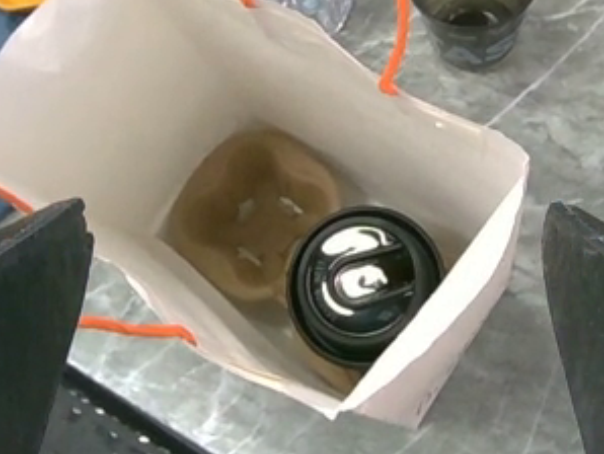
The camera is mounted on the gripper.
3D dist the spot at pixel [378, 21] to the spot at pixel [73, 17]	31.2 cm
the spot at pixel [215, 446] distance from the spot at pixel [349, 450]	9.0 cm
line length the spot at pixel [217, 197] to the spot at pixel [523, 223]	21.4 cm
